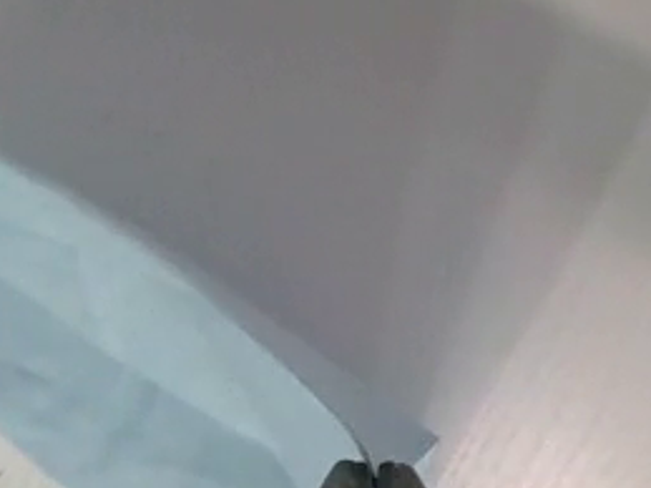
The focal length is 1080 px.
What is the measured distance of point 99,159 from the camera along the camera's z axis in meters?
0.226

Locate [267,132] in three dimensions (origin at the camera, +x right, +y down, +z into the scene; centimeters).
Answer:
(-1.1, -2.1, 21.5)

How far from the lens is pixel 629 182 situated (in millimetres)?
197

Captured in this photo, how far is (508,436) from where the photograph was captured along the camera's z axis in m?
0.213

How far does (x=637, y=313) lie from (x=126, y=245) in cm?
10.3

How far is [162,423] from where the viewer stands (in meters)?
0.235

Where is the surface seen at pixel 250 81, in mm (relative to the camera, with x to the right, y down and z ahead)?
(-14, -31, 214)

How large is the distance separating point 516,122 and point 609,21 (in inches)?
0.94

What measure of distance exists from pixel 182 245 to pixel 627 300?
0.090 metres

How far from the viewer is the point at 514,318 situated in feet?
0.682

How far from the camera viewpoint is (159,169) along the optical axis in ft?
0.732

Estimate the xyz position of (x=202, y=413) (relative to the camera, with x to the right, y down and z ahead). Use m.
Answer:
(-0.026, 0.037, 0.231)

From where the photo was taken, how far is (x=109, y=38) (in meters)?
0.220

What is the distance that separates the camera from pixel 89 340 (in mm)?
234

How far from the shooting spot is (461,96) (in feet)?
0.664

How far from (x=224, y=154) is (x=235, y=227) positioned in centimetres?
1.5

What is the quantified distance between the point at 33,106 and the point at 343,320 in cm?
7.7

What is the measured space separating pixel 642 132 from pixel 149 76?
96 millimetres
